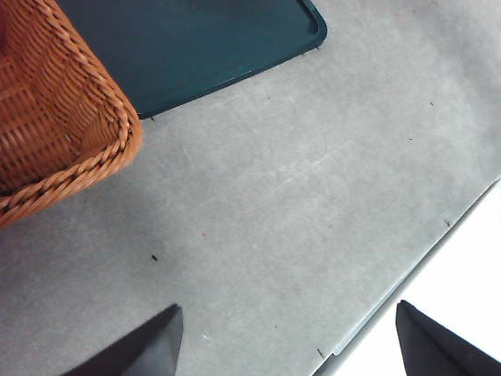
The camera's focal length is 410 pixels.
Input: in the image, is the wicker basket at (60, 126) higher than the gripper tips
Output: Yes.
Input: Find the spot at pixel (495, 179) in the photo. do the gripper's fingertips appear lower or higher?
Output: Lower.
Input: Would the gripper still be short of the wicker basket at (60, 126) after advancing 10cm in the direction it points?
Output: Yes.
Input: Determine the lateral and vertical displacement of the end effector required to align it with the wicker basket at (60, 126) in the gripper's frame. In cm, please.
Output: 17.4cm left; 2.7cm up.
